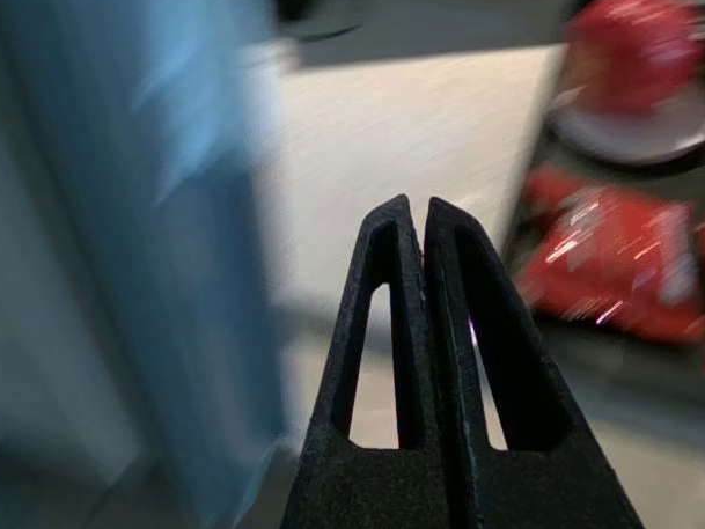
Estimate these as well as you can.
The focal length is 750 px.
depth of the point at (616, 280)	37.6 cm.
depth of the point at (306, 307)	42.1 cm.
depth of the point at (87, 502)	121.9 cm.
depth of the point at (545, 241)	39.9 cm.
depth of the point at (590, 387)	36.5 cm.
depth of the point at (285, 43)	60.3 cm.
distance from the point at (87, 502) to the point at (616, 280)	108.6 cm.
